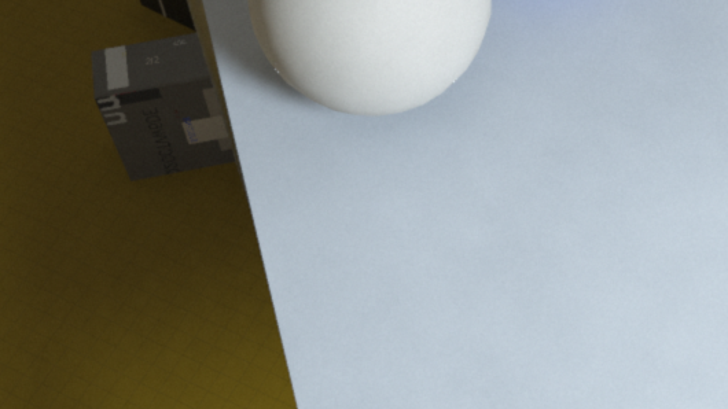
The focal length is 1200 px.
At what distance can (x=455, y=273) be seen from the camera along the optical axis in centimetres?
27.1

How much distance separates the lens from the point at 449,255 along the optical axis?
27.3cm

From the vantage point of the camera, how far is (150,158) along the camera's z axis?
1.830ft

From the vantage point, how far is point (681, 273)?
0.266 metres

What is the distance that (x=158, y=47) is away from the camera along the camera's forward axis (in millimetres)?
528

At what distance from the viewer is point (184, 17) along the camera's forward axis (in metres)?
0.612

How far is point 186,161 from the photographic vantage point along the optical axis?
1.851ft

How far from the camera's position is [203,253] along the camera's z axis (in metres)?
0.546

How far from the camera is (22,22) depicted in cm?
63.0

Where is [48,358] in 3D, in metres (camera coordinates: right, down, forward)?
(-0.135, 0.066, 0.524)
